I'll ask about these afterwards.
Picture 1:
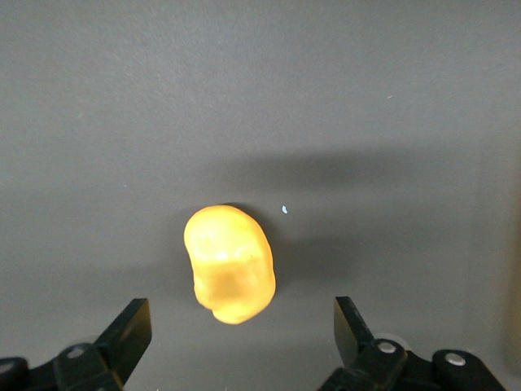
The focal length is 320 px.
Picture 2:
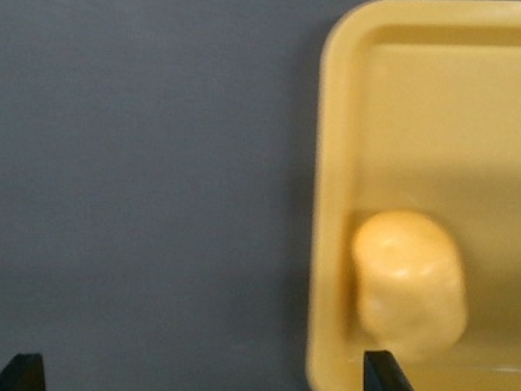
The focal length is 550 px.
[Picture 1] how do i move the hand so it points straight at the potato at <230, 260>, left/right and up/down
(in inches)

left by 0.5 inches, up by 0.6 inches

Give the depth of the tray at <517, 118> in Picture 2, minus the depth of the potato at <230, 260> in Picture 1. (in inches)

4.1 inches

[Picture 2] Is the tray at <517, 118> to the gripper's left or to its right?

right

